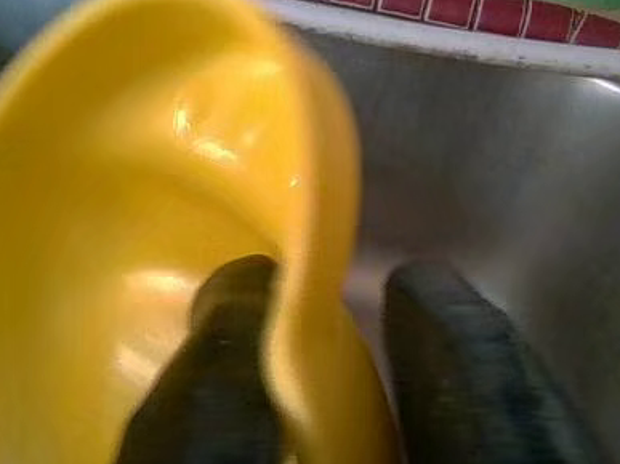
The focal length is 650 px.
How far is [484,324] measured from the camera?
71mm

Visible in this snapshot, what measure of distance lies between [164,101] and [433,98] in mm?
181

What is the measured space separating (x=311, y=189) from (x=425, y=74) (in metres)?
0.19

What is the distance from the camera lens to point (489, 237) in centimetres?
29.1

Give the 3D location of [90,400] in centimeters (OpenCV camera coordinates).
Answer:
(-4.4, 3.4, 12.4)

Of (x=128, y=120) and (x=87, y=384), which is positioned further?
(x=87, y=384)

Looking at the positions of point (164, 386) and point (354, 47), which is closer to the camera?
point (164, 386)

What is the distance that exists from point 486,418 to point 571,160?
0.702 ft

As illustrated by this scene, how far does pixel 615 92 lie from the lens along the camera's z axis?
0.774 ft

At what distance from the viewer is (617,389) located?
23.7 cm

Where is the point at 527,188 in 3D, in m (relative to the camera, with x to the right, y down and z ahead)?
(0.089, -0.018, 0.268)

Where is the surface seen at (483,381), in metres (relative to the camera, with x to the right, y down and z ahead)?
(0.017, 0.015, 0.064)

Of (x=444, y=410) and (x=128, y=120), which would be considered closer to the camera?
(x=444, y=410)

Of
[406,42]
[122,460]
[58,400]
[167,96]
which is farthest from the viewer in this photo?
[406,42]

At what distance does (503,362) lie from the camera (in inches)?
2.58

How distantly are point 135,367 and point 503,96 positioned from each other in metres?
0.18

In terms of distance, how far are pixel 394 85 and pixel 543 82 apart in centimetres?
5.5

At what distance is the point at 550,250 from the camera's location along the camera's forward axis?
10.75 inches

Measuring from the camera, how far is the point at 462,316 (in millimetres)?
73

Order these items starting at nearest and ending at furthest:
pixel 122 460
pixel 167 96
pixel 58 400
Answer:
pixel 122 460, pixel 167 96, pixel 58 400

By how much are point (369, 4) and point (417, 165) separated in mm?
70

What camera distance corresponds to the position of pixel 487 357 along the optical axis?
0.07 m

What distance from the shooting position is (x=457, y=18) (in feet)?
0.82
